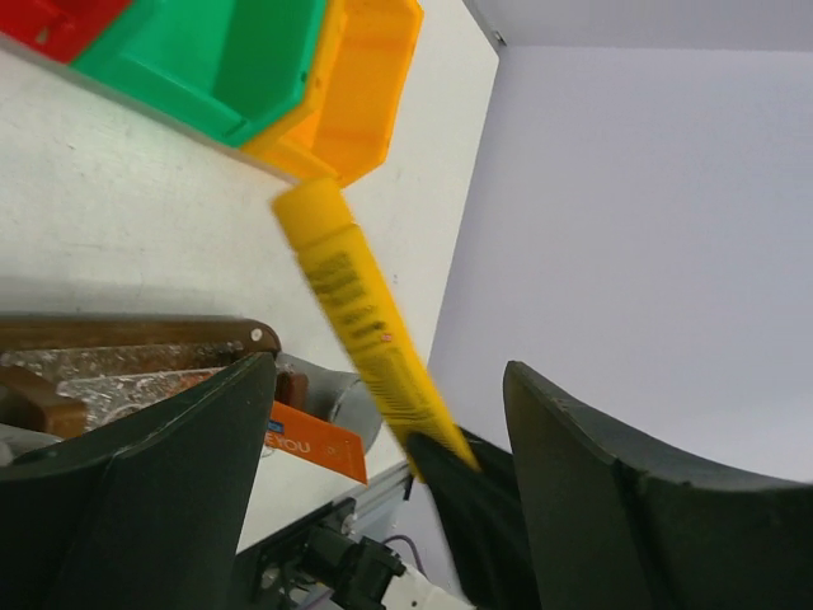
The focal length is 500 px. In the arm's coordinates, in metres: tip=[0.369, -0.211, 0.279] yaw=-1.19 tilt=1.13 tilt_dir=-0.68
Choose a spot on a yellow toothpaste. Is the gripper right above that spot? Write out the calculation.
Yellow toothpaste: pixel (337, 261)
Spot straight below the gripper: left of the picture
Offset right in the picture: about 0.035 m
Offset up in the picture: about 0.016 m
Picture right, in the arm's axes = (cos(yaw), sin(yaw)) = (cos(-1.19), sin(-1.19)) = (0.372, -0.928)
Picture up, in the arm's axes = (-sin(yaw), cos(yaw)) = (0.928, 0.372)
Move = offset right * picture right + offset up * picture up = 0.035 * (0.372, -0.928) + 0.016 * (0.928, 0.372) = (0.028, -0.027) m
Goal = tip + move = (0.369, -0.211) + (0.028, -0.027) = (0.397, -0.238) m
Length of the move = sqrt(0.028^2 + (-0.027)^2) = 0.039 m
Lined up (within 0.02 m)? 0.039 >= 0.02, so no
